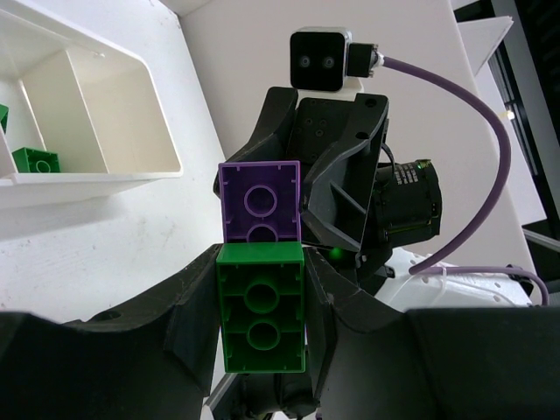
[request] How far does the surface at [332, 306] sit from the white tray at [131, 105]?
A. 389mm
B. 219mm
C. 123mm
D. 693mm
[reply] A
[request] Report the depth difference of the surface at [48, 38] with respect to the surface at [332, 306].
A. 209mm
B. 119mm
[reply] A
[request] Can you tell how far the white tray at [131, 105] is from the camera?
A. 390mm
B. 842mm
[reply] A
[request] Report the depth value at the surface at [175, 323].
A. 435mm
B. 241mm
C. 74mm
D. 133mm
[reply] C
[request] Can you tell how far the surface at [44, 132] is from the camera?
A. 327mm
B. 523mm
C. 128mm
D. 205mm
[reply] A
